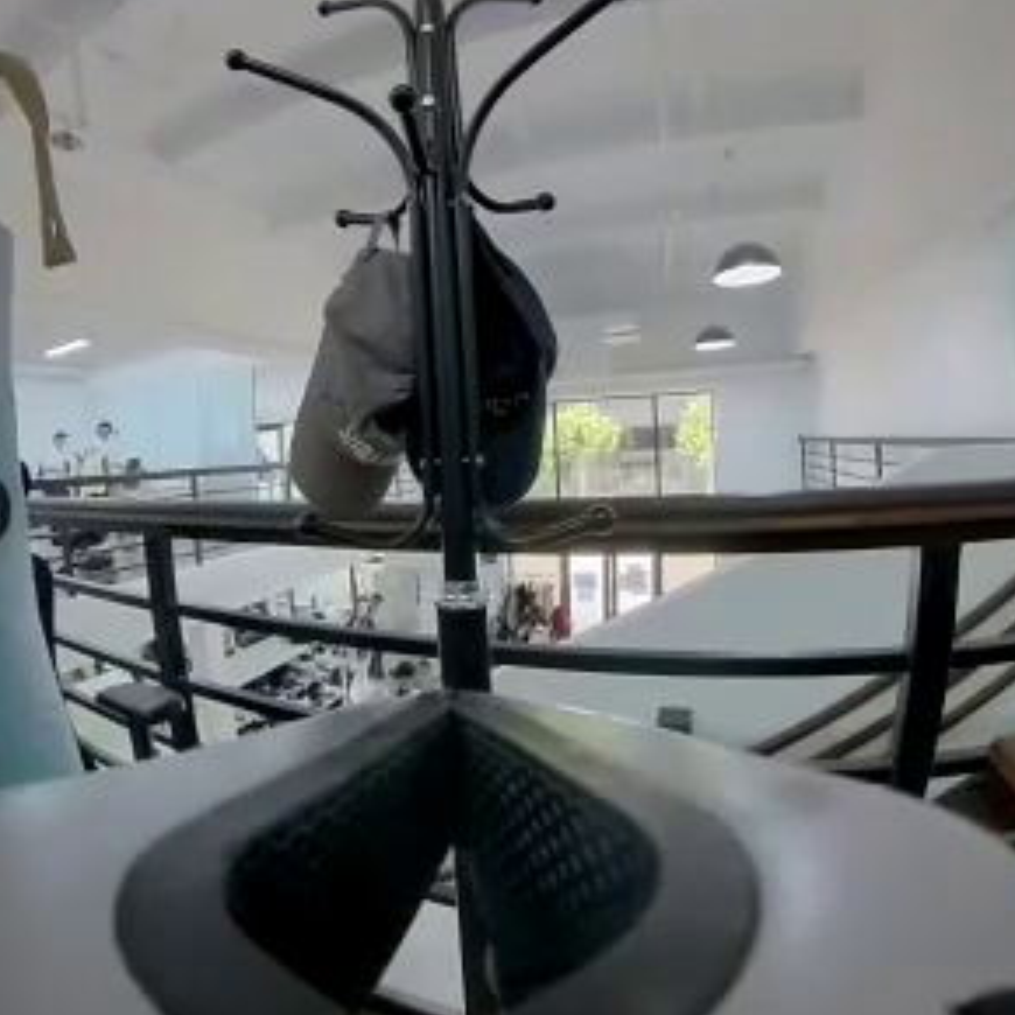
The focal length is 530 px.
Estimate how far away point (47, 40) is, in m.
2.25
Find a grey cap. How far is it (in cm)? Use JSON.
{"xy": [355, 407], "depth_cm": 45.9}
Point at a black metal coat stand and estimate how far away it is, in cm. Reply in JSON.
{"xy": [432, 155], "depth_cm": 45.8}
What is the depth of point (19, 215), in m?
3.43
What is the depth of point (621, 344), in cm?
593.9
